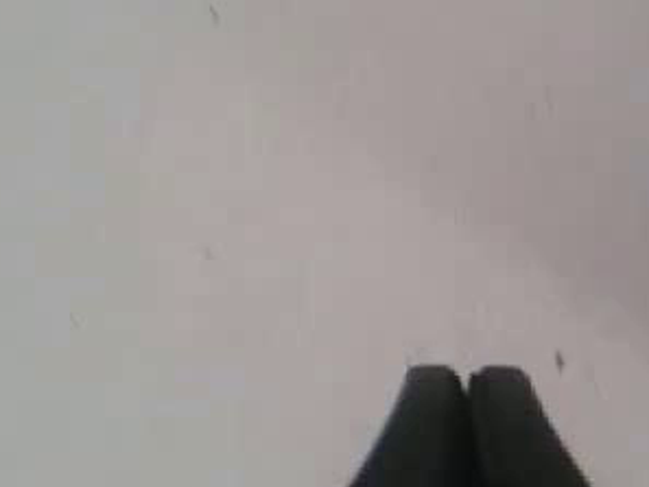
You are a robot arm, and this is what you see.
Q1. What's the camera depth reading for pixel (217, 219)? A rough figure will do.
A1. Roughly 22 centimetres.

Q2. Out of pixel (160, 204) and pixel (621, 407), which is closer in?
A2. Pixel (621, 407) is nearer the lens.

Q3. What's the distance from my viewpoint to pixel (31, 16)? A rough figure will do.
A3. Close to 26 centimetres.

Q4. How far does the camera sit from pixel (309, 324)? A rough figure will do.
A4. Pixel (309, 324) sits about 21 centimetres away.

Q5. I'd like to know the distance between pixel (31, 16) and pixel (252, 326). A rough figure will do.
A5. It comes to 10 centimetres.

